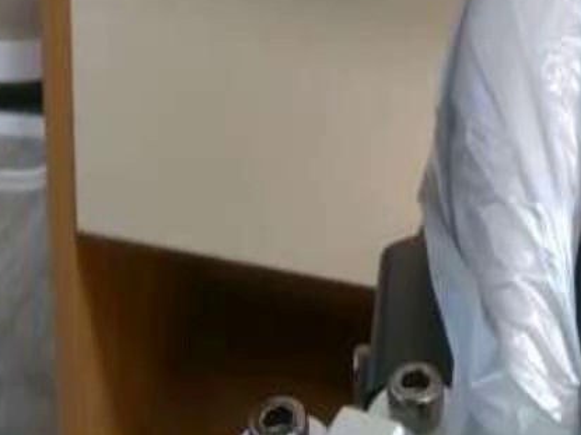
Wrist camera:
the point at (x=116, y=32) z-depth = 315 mm
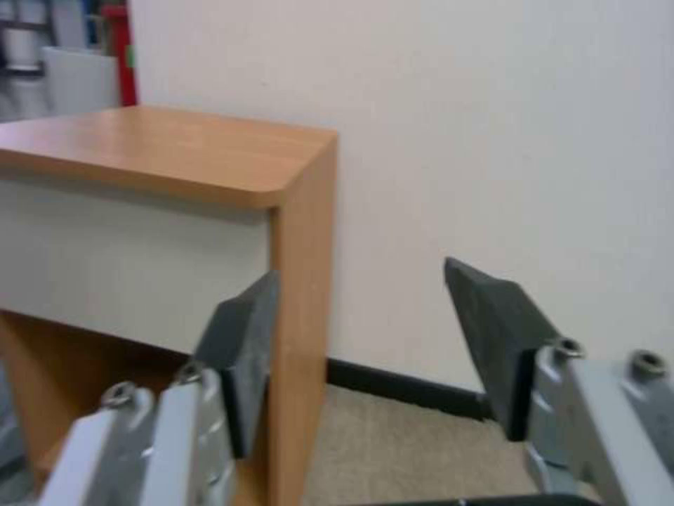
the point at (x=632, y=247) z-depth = 642 mm
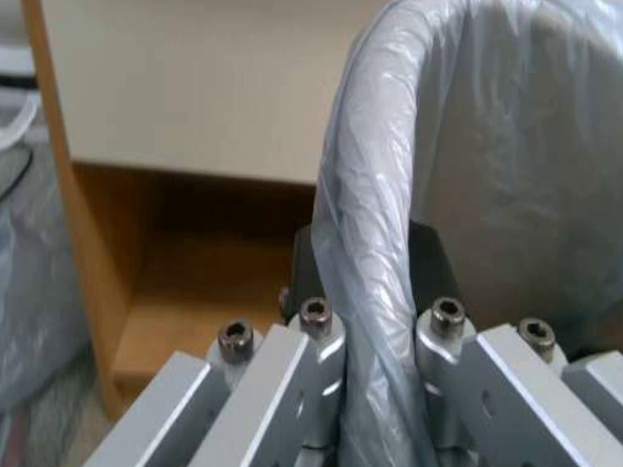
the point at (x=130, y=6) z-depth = 268 mm
